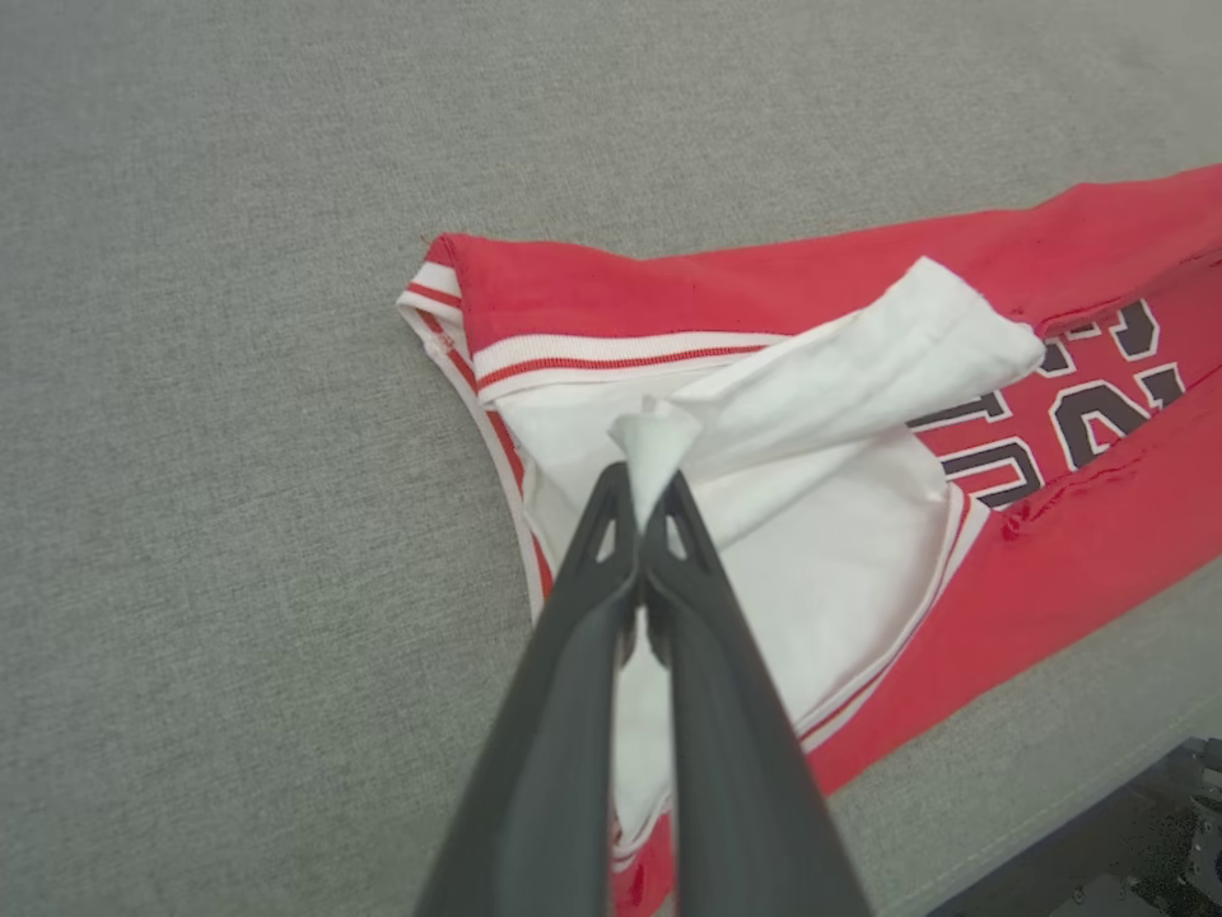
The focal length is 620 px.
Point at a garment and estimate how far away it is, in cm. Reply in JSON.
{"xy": [1204, 371], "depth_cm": 26.0}
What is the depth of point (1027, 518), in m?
0.218
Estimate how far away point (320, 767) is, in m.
0.156
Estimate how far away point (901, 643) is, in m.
0.192
